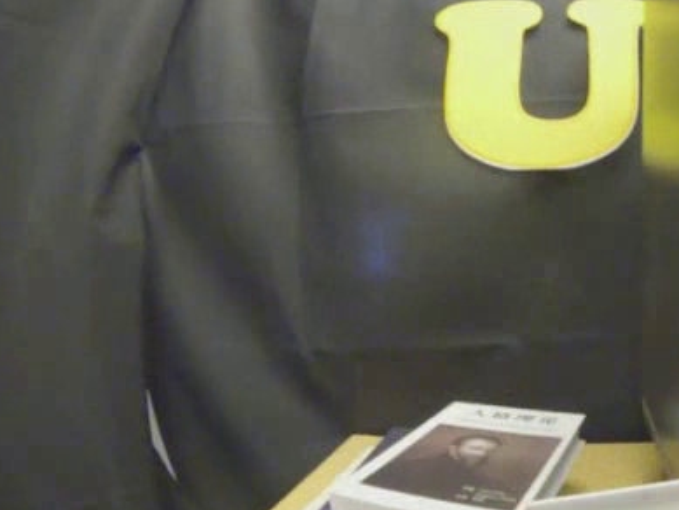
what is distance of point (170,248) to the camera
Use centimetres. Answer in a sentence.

The distance between the lens and point (170,248) is 97.9 centimetres.

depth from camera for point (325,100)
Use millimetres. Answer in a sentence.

The camera sees point (325,100) at a depth of 886 millimetres.

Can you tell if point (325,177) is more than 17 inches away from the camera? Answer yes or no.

Yes

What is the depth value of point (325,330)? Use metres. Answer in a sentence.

In camera coordinates, point (325,330) has a depth of 0.891 metres.

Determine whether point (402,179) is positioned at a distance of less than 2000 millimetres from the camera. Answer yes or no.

Yes

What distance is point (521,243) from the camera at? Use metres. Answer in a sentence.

The depth of point (521,243) is 0.772 metres.

